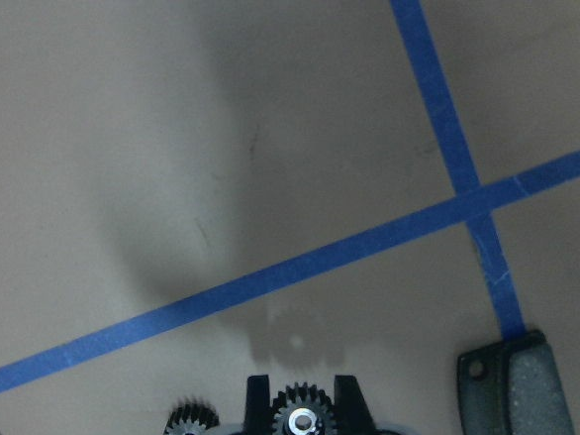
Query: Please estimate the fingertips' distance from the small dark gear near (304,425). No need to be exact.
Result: 0.02 metres
